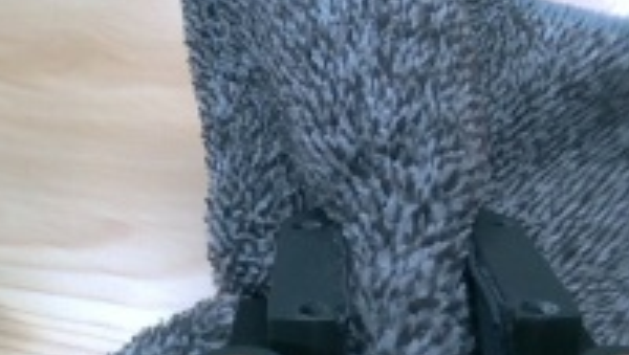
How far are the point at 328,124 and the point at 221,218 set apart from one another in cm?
2.3

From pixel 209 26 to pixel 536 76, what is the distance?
7.3 centimetres

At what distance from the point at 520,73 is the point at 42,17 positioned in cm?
18.4

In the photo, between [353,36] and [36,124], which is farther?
[36,124]

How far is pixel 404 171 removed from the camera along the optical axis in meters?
0.090

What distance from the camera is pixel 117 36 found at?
241mm

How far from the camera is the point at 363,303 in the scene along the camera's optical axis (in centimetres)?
8.3

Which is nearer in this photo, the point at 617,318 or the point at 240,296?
the point at 240,296

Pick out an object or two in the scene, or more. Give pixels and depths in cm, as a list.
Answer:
- cloth [429, 130]: 9.1 cm

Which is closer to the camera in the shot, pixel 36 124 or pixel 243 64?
pixel 243 64

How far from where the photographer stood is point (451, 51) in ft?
0.313

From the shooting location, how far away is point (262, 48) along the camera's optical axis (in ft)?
0.338

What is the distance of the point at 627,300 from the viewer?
0.410 ft

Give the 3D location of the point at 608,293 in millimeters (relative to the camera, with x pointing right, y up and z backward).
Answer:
(56, -22, -126)

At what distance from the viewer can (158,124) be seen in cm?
21.2

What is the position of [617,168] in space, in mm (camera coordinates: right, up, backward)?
(67, 2, -148)

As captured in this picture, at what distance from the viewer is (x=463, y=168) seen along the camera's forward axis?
0.298 ft

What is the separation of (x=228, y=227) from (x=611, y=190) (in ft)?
0.286
